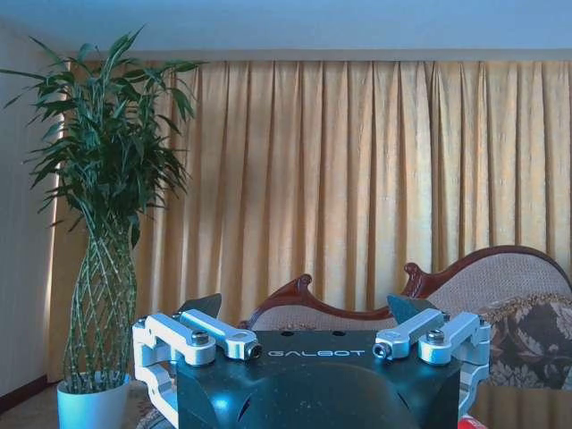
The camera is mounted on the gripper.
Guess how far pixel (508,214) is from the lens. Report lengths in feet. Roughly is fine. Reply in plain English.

The depth is 8 ft.

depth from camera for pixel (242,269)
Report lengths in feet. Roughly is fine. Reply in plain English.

Estimated at 8 ft.

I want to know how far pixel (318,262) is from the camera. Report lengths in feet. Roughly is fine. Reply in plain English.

About 8 ft.

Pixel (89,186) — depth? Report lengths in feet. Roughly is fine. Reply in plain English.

Estimated at 6 ft.

